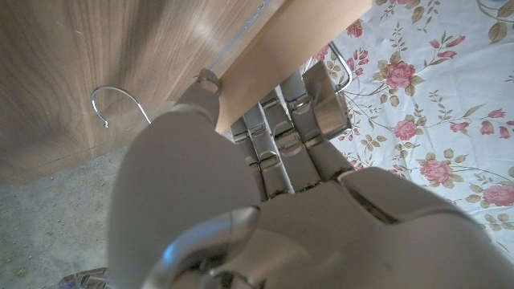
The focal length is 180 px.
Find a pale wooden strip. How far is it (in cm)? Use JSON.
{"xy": [276, 48], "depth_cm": 10.1}
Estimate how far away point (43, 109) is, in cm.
27.4
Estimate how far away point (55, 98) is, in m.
0.261
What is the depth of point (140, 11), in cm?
19.1
